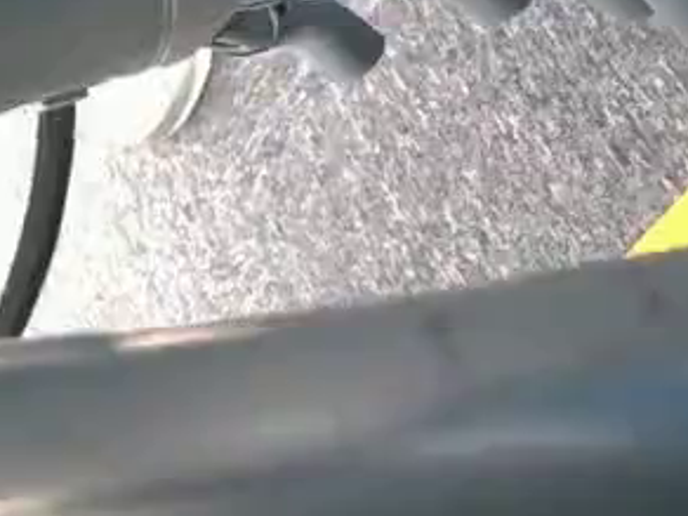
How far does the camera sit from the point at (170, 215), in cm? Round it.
~109cm
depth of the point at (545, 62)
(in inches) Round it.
~28in
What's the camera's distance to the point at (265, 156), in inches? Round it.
~38in
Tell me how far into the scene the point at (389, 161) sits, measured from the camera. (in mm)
~839mm
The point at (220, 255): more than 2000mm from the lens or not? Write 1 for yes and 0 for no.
0
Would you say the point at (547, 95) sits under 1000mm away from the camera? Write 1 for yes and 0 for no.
1
